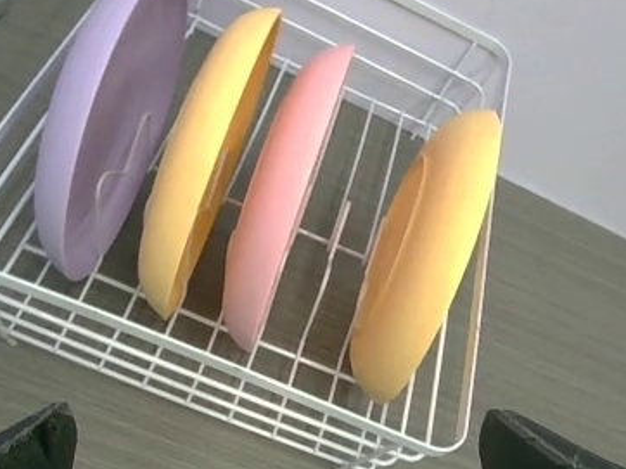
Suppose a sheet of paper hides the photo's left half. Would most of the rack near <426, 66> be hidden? no
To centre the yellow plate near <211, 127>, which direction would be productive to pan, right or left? left
